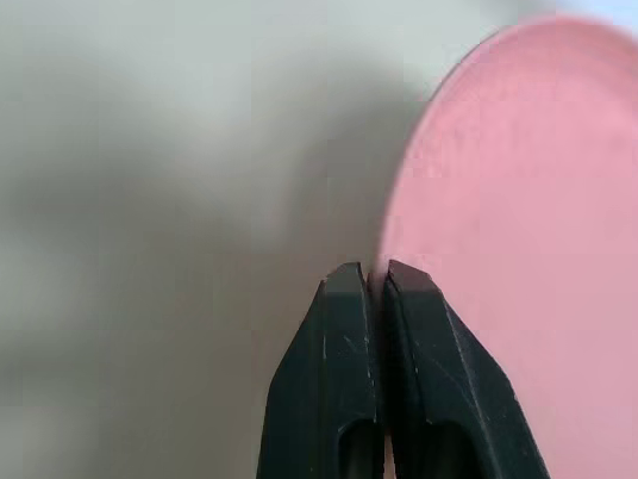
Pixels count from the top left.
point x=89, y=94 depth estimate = 5.7 in
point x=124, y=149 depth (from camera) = 5.6 in
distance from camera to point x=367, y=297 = 3.1 in
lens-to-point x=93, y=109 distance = 5.7 in
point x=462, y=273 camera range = 5.0 in
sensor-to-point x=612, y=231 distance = 6.6 in
